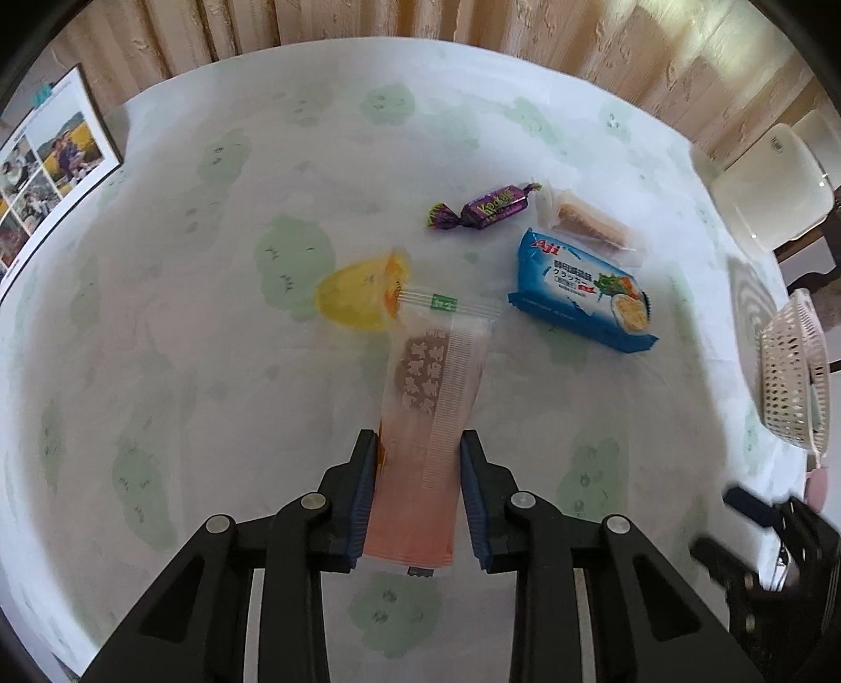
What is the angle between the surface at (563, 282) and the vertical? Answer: 84 degrees
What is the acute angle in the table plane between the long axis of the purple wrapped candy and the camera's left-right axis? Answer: 24 degrees
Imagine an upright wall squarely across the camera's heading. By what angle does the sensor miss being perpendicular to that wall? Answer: 17 degrees
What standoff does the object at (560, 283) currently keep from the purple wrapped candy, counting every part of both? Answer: 2 centimeters
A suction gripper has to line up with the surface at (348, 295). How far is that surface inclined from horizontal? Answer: 37 degrees
